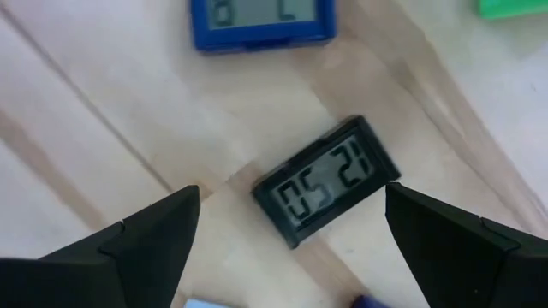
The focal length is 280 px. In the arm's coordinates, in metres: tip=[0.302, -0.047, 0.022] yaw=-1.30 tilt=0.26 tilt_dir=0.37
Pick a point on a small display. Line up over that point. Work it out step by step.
Small display: at (337, 171)
Spot straight below the gripper: (296, 186)
Offset right in the picture ≈ 0.020 m
Offset up in the picture ≈ 0.007 m
Picture right, in the arm's axes = (cos(yaw), sin(yaw)) = (cos(-1.30), sin(-1.30)) = (0.267, -0.964)
Picture up, in the arm's axes = (-sin(yaw), cos(yaw)) = (0.964, 0.267)
Move = offset right · picture right + offset up · picture up = 0.020 · (0.267, -0.964) + 0.007 · (0.964, 0.267) = (0.012, -0.017) m
New position = tip + move = (0.302, -0.047) + (0.012, -0.017) = (0.314, -0.064) m
Length of the move = √(0.012² + (-0.017)²) = 0.021 m
Lined up before moving (within 0.02 m)? 0.021 ≥ 0.02, so no
